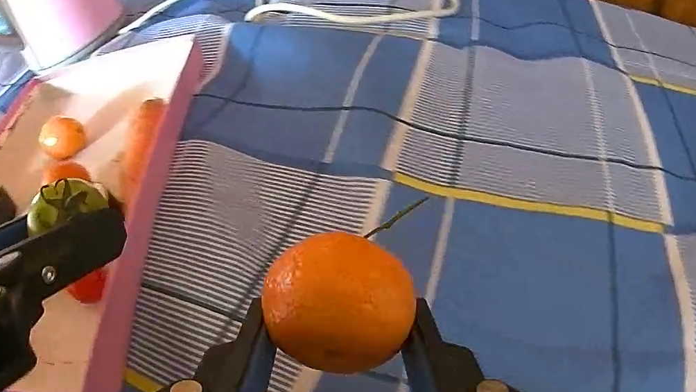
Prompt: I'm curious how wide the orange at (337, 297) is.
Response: About 38 millimetres.

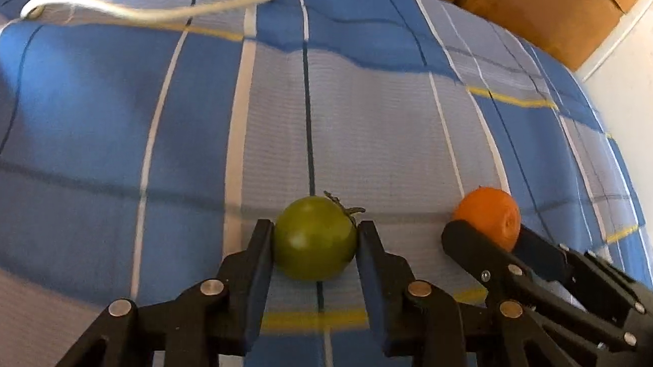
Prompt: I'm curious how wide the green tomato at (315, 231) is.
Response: About 30 millimetres.

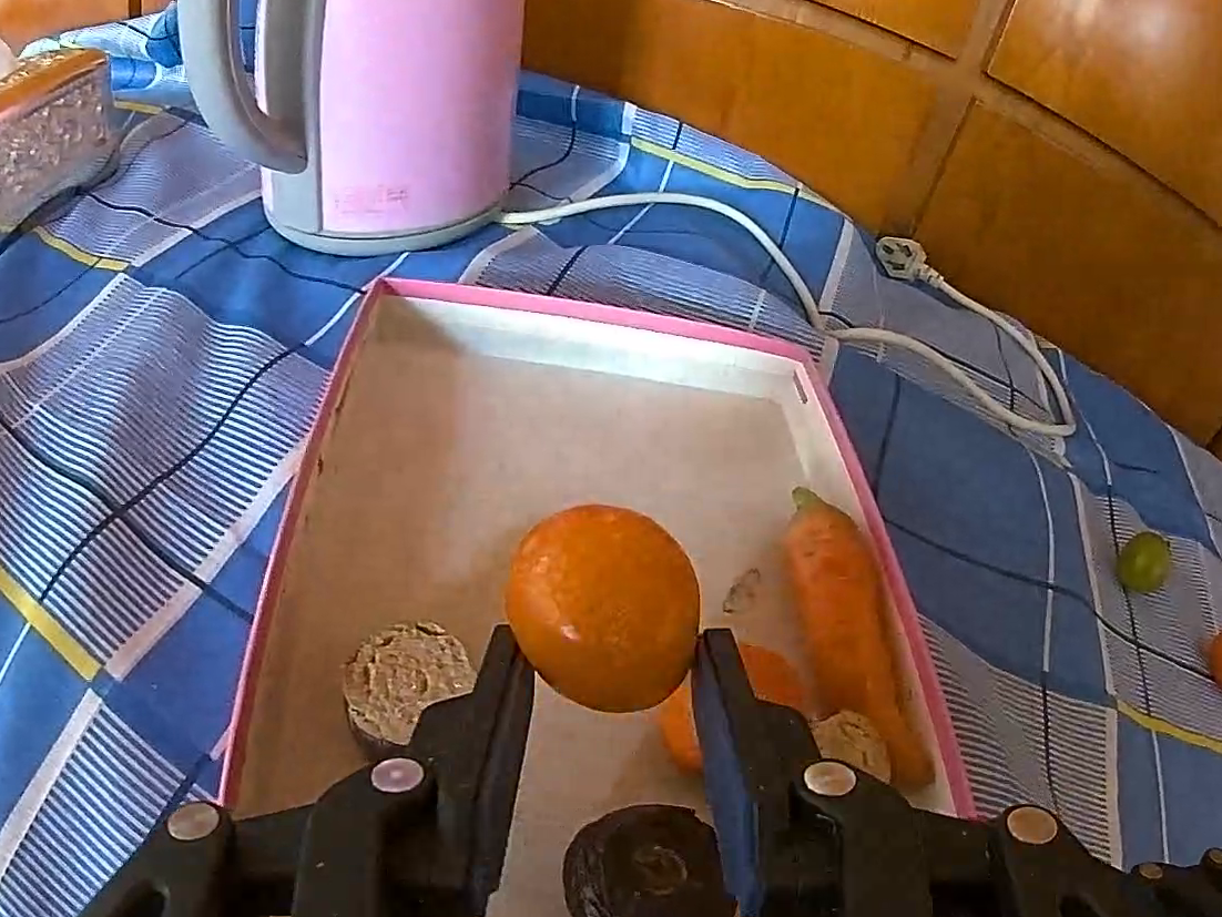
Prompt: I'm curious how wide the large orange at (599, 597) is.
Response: About 31 millimetres.

